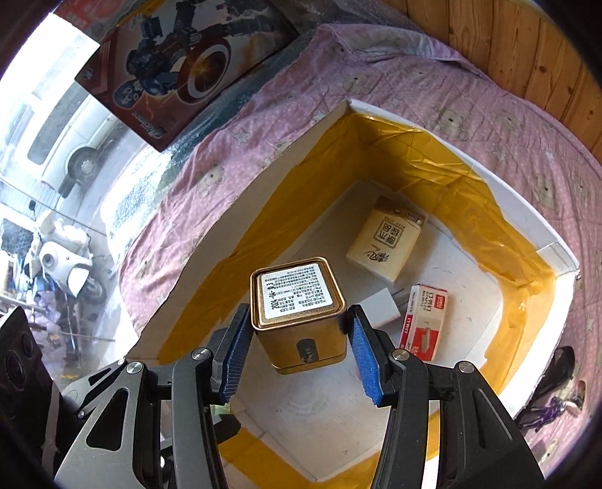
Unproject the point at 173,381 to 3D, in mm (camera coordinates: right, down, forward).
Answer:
(-41, 43, 58)

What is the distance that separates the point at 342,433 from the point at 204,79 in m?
0.64

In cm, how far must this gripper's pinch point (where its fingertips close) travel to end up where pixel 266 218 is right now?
9.6

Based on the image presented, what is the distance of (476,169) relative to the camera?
0.12 meters

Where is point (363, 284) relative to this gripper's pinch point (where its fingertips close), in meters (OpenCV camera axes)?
(0.062, -0.002, 0.090)

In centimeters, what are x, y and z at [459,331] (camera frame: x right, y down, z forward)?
(15.8, 8.1, 17.8)

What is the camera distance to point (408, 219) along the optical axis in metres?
0.21

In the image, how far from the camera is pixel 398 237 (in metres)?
0.21

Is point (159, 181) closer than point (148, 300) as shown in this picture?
No

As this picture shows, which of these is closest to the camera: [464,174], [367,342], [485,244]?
[367,342]

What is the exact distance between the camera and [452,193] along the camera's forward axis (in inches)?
6.29

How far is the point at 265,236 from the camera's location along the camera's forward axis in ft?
0.69

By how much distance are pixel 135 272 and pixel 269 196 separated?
304mm

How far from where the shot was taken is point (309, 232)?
249 mm

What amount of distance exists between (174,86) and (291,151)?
0.41m

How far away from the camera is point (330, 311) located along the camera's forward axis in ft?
0.33

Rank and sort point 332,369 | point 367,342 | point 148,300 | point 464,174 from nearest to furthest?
1. point 367,342
2. point 464,174
3. point 332,369
4. point 148,300

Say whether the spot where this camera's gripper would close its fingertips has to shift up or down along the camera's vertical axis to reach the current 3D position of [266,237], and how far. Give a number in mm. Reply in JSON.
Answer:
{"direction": "up", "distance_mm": 46}

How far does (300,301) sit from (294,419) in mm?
181

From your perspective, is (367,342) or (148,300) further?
(148,300)

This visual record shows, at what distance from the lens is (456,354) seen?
6.79 inches

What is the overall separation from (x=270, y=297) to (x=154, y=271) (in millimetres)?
286

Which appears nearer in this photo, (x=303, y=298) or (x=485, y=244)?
(x=303, y=298)

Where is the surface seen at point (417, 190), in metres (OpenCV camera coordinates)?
(0.113, -0.055, 0.198)

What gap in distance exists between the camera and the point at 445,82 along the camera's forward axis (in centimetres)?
25.7

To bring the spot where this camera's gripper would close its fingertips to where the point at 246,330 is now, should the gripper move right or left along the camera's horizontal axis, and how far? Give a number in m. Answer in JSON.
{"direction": "left", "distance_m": 0.026}

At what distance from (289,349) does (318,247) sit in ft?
0.48
